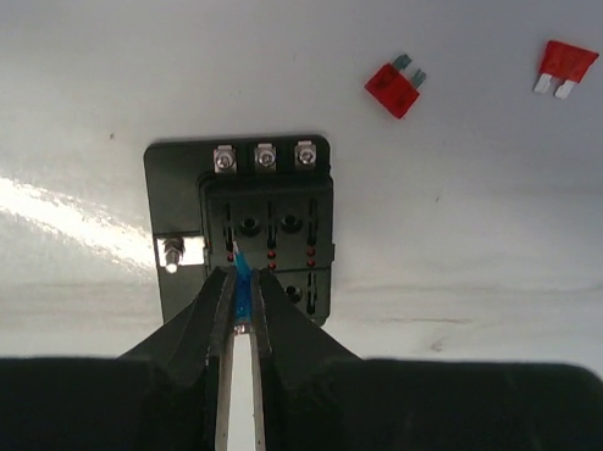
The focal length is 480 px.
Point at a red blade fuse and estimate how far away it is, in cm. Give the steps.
Location: (566, 63)
Edge pixels: (558, 97), (573, 46)
Size in pixels = √((573 - 558)² + (97 - 46)²) = 53 px
Real size ≈ 1.9 cm
Depth = focal length · real size / size in pixels = 480 · 1.9 / 53 = 17.2 cm
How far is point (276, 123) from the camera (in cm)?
18.4
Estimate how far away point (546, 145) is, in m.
0.20
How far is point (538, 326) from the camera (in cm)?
23.0
